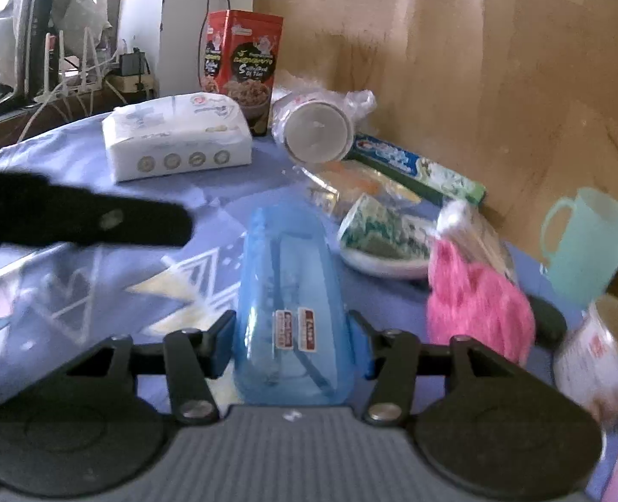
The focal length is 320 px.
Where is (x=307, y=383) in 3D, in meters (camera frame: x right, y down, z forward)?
(0.000, 0.045, 0.102)

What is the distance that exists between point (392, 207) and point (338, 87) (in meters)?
0.30

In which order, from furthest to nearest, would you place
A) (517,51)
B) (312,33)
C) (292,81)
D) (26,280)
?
(292,81)
(312,33)
(517,51)
(26,280)

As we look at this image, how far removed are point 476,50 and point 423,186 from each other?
195 mm

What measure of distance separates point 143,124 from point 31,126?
1.455 feet

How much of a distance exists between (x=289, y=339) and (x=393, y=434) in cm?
6.6

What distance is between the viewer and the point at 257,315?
0.12 metres

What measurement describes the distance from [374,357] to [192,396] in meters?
0.06

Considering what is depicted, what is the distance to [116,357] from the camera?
7.1 centimetres

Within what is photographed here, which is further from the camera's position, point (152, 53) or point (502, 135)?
point (152, 53)

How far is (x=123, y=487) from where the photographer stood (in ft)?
0.11

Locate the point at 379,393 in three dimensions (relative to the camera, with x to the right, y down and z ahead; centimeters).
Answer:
(1.6, 3.1, 6.4)

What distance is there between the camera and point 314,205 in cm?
28.8

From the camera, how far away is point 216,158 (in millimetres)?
310

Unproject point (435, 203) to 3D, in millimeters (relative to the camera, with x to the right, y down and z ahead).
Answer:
(146, -54, 345)

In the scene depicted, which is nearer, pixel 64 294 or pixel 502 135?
pixel 64 294

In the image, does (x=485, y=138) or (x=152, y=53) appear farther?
(x=152, y=53)

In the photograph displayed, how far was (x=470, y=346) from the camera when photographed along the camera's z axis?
8.4cm

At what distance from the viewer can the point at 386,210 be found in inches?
9.37

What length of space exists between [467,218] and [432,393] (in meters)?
0.11

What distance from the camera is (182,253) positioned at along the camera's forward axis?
0.671 ft

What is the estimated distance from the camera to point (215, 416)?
0.181 feet

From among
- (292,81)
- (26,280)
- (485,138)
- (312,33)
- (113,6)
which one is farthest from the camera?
(113,6)
